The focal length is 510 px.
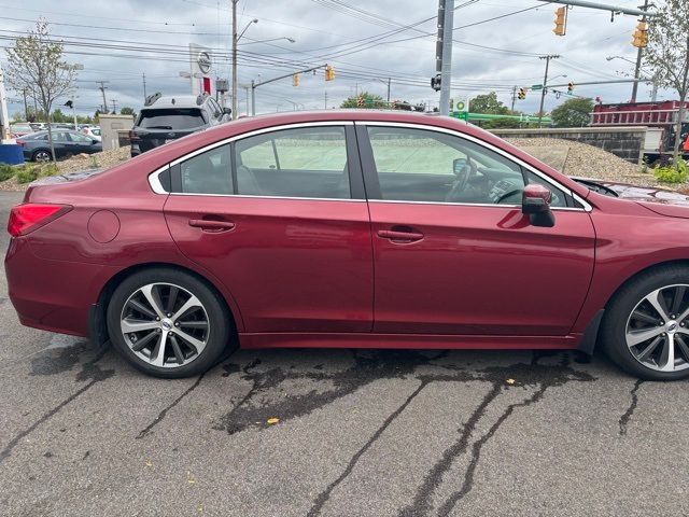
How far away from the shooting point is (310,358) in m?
3.55

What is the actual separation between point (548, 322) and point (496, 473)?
1.08 meters

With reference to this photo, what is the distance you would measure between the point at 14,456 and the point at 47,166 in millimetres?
14962

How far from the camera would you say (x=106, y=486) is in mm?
2299

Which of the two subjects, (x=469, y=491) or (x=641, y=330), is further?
(x=641, y=330)

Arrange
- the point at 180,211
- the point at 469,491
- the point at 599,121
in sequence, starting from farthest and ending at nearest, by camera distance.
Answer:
1. the point at 599,121
2. the point at 180,211
3. the point at 469,491

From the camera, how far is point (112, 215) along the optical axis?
9.98 feet

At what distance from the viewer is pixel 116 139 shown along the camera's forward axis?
1927cm

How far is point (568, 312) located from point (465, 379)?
2.45ft

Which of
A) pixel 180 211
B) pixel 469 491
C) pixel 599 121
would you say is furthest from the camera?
pixel 599 121

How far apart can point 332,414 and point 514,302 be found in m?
1.25

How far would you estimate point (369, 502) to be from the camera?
7.23 ft

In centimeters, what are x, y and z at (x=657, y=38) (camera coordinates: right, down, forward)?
(810, -570, 1330)

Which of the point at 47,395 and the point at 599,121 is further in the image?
the point at 599,121

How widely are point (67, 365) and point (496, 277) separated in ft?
9.34

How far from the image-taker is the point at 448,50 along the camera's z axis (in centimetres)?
1222

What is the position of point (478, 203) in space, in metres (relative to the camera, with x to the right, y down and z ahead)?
(0.79, -0.33, 3.03)

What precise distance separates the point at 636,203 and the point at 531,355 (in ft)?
3.97

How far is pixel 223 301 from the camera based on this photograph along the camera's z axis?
315 centimetres

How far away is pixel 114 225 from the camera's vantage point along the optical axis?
3.03 metres

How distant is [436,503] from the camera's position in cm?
220

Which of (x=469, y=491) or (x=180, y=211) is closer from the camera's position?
(x=469, y=491)

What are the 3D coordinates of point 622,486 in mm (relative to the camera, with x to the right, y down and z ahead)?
(1247, 1020, 2301)
